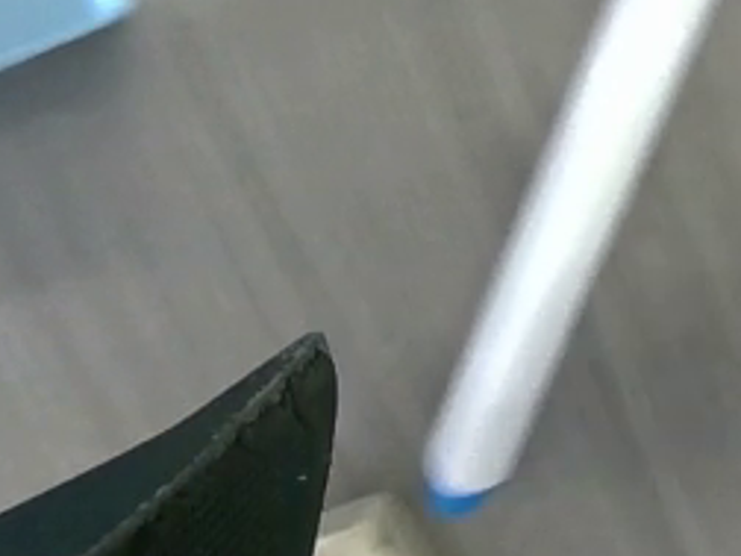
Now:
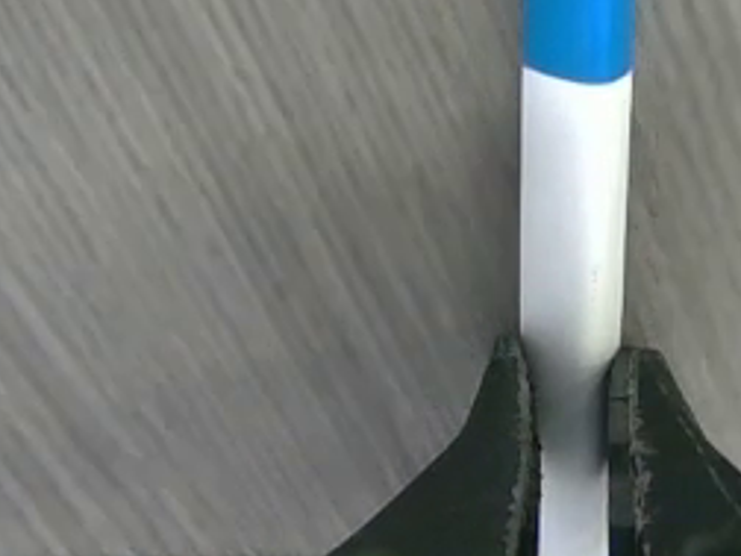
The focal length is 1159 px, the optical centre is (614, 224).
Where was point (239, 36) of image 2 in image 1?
out of view
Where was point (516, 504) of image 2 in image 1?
on the gripper
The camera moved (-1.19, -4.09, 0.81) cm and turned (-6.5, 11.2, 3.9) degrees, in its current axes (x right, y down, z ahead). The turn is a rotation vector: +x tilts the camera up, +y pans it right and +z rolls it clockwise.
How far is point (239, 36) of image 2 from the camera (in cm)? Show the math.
In image 1: out of view, so can't triangulate
Depth ≈ 13.6 cm
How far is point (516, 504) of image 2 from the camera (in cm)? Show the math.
In image 1: it moves with the camera, so can't triangulate
Depth ≈ 9.3 cm
